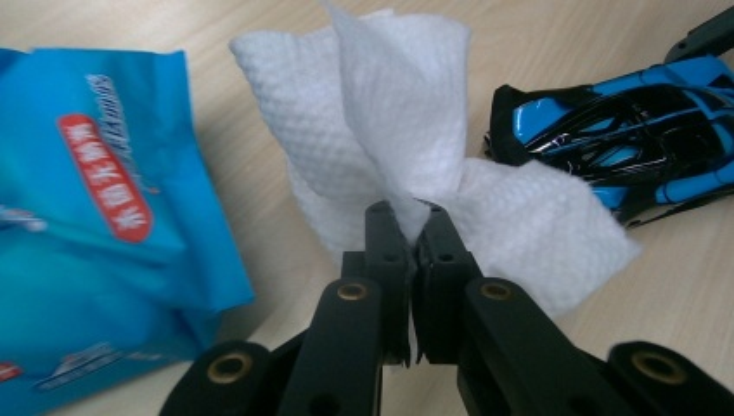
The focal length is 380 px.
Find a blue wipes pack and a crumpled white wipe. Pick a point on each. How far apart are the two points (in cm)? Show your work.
Blue wipes pack: at (96, 215), depth ≈ 9.9 cm
Crumpled white wipe: at (407, 148), depth ≈ 9.3 cm
Offset in the image plane ≈ 8.4 cm
Depth offset = 9.9 − 9.3 = 0.6 cm
Total distance = √(offset in the image plane² + depth offset²) = √(8.4² + 0.6²) = 8.4 cm
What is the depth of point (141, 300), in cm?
10.0
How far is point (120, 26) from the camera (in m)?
0.199
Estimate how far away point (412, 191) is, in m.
0.094
